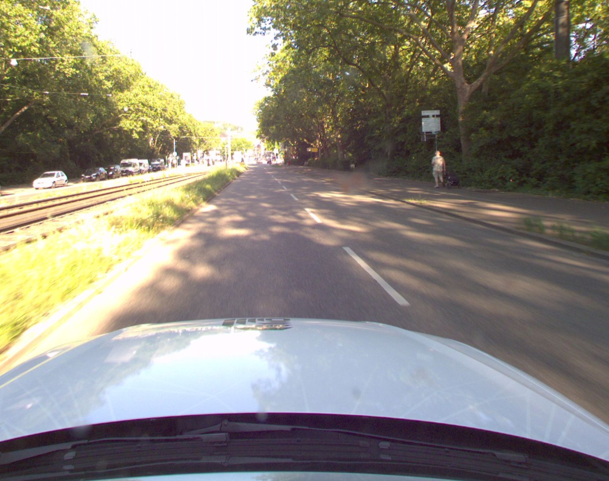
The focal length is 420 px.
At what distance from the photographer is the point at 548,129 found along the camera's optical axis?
14.8 meters

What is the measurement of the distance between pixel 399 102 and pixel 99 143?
49.2 m

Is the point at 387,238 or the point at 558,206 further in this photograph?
the point at 558,206

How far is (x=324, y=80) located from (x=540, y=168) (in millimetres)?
29719

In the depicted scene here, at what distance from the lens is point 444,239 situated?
830 cm

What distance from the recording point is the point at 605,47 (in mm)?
11906

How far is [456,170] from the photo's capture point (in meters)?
20.8

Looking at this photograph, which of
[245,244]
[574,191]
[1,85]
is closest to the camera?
[245,244]

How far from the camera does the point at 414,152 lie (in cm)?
2542

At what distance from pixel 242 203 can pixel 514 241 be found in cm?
882

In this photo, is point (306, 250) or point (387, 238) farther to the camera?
point (387, 238)

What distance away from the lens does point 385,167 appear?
30.5 m

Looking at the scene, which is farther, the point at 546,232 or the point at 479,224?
the point at 479,224

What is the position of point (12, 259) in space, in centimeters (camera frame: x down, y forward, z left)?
(25, 455, 340)

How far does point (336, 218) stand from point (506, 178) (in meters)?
9.72

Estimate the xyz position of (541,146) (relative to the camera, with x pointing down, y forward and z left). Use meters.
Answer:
(-3.20, 14.85, -7.87)

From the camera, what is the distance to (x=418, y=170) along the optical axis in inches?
999

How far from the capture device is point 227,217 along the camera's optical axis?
36.6 feet

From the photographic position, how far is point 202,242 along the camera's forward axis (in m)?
7.83

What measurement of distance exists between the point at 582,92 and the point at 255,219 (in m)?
10.3

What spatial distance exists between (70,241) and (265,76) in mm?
40466

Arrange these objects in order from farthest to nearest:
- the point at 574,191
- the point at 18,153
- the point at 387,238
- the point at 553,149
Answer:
the point at 18,153 > the point at 553,149 > the point at 574,191 > the point at 387,238

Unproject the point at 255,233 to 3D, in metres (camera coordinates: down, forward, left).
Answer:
(-0.16, 8.79, 1.08)
